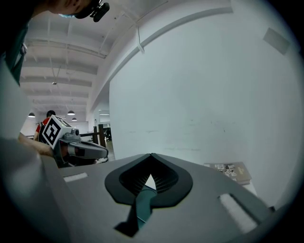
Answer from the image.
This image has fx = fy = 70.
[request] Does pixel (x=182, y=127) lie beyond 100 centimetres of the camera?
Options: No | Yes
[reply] No
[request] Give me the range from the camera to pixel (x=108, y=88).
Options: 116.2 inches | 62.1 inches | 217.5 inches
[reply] 62.1 inches
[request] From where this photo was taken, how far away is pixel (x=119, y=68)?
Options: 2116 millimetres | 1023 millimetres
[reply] 1023 millimetres
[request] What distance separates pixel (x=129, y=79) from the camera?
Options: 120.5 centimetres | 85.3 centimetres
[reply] 85.3 centimetres
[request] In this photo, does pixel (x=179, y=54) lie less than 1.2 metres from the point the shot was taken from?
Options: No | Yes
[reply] Yes
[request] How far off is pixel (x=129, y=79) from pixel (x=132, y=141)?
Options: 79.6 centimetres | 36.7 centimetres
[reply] 79.6 centimetres
